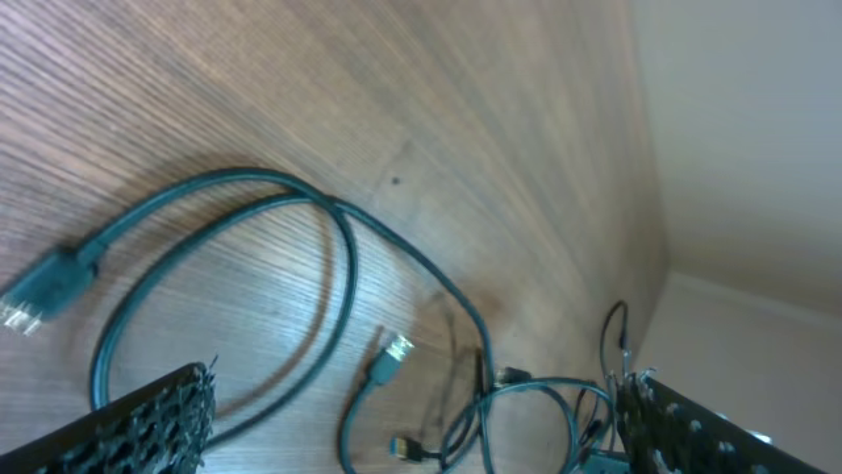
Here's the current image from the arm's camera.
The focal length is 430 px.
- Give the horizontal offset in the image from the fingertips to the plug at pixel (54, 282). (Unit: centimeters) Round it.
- Left by 12 centimeters.
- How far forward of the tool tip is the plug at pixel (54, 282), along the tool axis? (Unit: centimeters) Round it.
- 4 centimeters.
